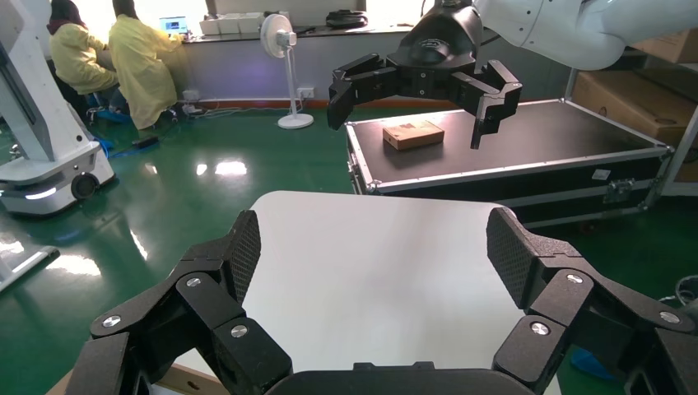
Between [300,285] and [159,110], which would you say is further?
[159,110]

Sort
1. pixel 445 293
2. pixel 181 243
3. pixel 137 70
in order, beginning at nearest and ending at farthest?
pixel 445 293
pixel 181 243
pixel 137 70

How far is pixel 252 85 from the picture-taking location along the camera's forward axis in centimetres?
360.9

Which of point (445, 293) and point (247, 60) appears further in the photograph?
point (247, 60)

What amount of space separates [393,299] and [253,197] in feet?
6.218

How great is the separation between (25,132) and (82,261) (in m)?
0.909

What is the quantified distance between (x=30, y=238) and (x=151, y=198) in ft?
2.077

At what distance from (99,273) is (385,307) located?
1741 millimetres

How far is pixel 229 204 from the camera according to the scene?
224.8 cm

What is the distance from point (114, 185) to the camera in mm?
2433

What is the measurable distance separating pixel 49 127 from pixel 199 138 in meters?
1.123

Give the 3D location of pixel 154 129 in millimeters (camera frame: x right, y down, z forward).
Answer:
(-1776, -658, 3234)

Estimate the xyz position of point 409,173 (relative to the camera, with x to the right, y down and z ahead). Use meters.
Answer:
(0.236, -0.113, 1.418)

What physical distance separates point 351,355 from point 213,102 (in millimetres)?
3731

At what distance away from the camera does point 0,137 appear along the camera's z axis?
3.199 metres

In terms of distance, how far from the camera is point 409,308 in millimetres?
557

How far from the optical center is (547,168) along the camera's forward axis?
1.433 meters

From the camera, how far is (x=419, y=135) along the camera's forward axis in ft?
5.310

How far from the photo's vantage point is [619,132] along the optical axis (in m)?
1.708

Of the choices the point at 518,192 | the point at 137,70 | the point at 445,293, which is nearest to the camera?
the point at 445,293

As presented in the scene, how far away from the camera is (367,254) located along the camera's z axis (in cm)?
67.0

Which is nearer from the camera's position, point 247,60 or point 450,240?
point 450,240

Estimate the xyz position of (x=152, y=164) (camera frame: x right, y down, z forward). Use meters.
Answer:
(-1.485, -0.278, 2.684)
